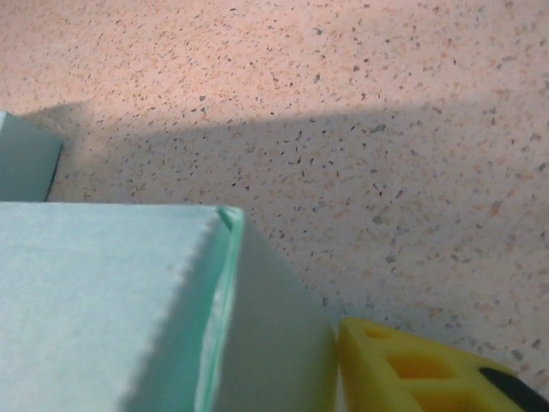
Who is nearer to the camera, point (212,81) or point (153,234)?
point (153,234)
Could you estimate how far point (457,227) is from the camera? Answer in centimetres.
13.0
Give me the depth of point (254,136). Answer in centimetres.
18.1
